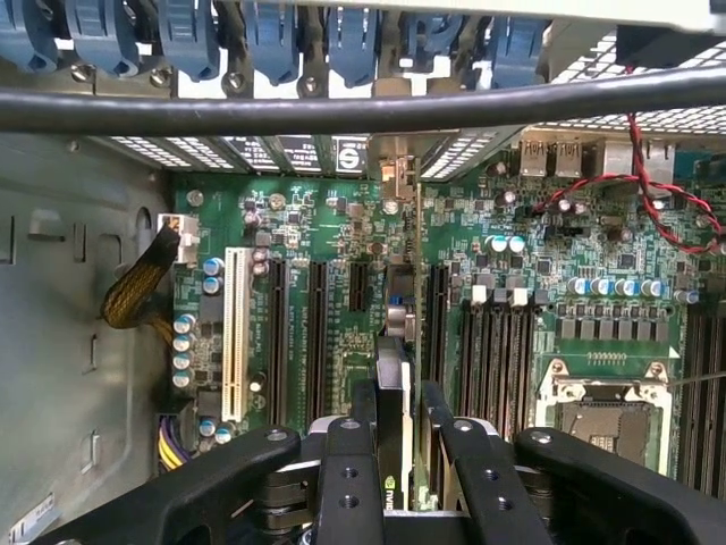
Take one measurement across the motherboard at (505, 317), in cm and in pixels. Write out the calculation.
True span: about 28.6 cm
Edges: (173, 301), (707, 328)
Span in pixels = sqrt((707 - 173)^2 + (328 - 301)^2) = 535 px
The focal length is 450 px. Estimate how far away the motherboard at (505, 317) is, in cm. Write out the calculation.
Depth = focal length * true span / span in pixels = 450 * 28.6 / 535 = 24.1 cm
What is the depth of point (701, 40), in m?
0.091
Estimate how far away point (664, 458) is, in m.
0.244
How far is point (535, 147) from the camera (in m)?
0.218
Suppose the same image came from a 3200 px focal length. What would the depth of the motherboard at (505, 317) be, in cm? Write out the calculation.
Depth = focal length * true span / span in pixels = 3200 * 28.6 / 535 = 171.1 cm
